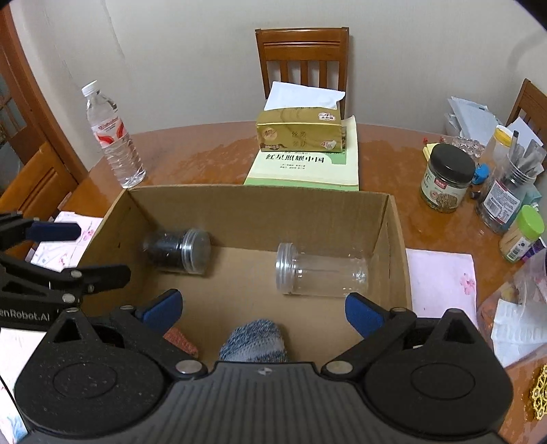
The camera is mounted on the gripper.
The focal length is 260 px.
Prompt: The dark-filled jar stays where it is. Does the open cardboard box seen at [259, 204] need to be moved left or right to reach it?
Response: left

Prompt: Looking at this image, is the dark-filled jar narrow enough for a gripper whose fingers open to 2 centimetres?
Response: no

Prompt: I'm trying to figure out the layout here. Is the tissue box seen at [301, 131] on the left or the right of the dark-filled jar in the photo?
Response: right

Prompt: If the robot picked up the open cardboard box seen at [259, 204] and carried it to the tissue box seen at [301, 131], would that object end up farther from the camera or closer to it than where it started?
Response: farther

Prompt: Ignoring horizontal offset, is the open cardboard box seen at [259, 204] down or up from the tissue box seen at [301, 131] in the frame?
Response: down

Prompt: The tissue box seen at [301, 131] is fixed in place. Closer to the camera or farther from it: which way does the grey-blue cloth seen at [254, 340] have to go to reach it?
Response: farther

